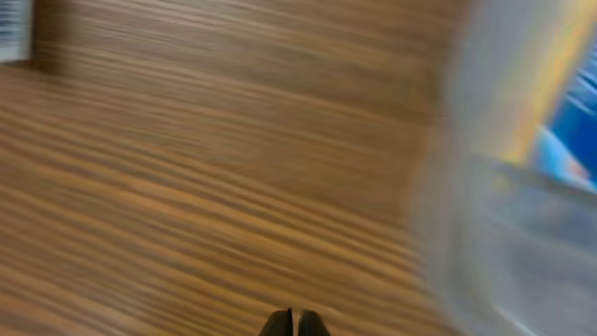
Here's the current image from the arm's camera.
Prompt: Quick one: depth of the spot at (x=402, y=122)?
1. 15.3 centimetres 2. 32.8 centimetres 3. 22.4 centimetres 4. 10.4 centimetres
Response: 1

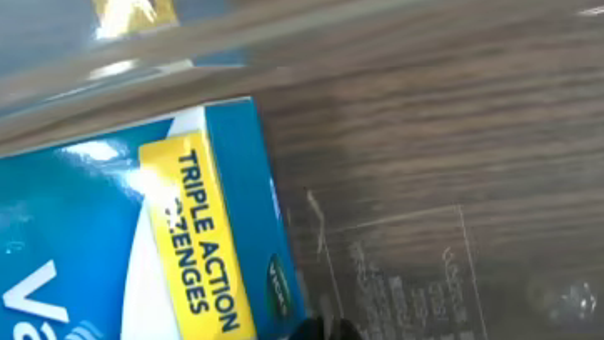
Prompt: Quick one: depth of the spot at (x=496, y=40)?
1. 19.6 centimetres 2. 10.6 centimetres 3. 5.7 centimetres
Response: 2

